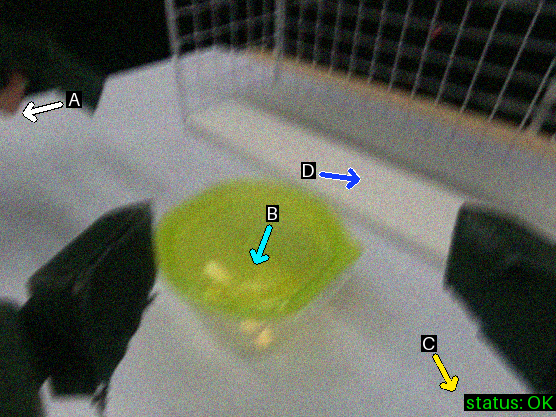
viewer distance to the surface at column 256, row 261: 202 mm.
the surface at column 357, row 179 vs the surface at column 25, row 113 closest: The surface at column 357, row 179.
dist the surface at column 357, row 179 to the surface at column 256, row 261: 168 mm.
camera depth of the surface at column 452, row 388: 210 mm.
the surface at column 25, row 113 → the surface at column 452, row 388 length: 512 mm.
